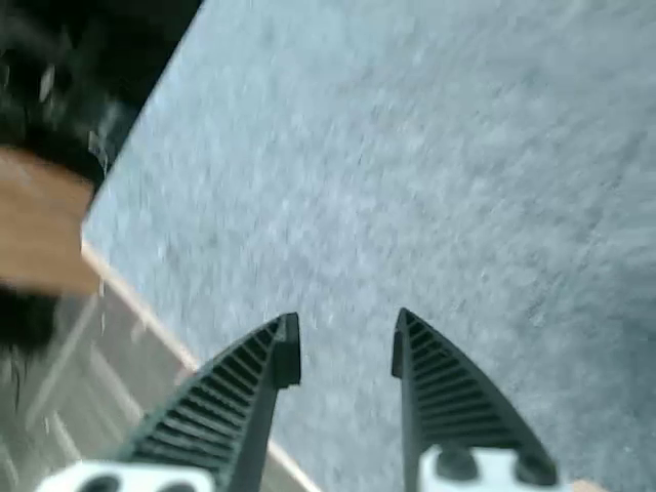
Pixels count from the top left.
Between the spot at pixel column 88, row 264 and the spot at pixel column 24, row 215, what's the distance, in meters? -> roughly 0.260m
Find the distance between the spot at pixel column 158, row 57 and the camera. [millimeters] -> roughly 1560mm
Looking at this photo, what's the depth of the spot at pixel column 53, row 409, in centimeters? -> roughly 149.7cm
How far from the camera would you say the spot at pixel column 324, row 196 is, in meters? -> roughly 0.314m
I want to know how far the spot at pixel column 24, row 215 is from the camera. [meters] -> roughly 1.281m
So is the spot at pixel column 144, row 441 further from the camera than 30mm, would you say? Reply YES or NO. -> YES
